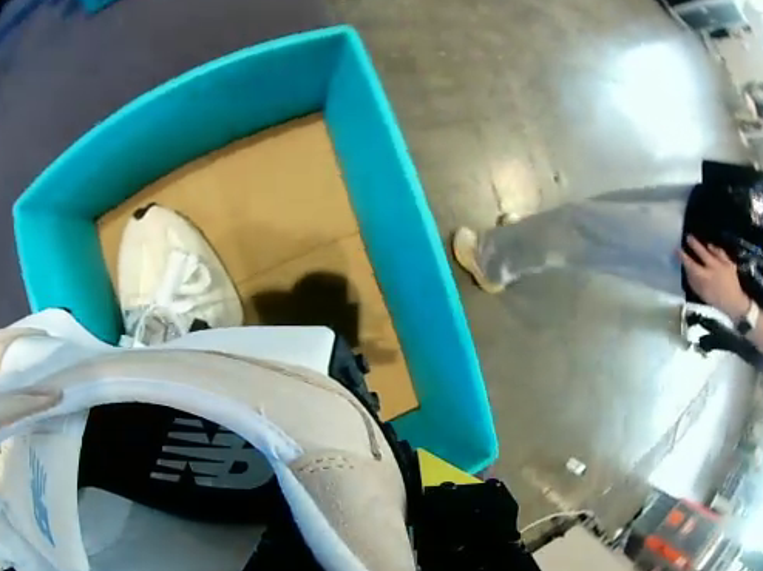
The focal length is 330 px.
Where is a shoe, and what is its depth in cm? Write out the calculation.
Position in the image: (467, 238)
Opposite edges: (457, 231), (490, 292)
Size in pixels = √((490 − 457)² + (292 − 231)²) = 69 px
Actual size ≈ 27.2 cm
Distance from the camera = focal length × actual size / size in pixels = 330 × 27.2 / 69 = 130.1 cm
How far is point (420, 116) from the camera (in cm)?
104.6
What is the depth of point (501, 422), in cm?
143.4
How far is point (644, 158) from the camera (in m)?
1.470
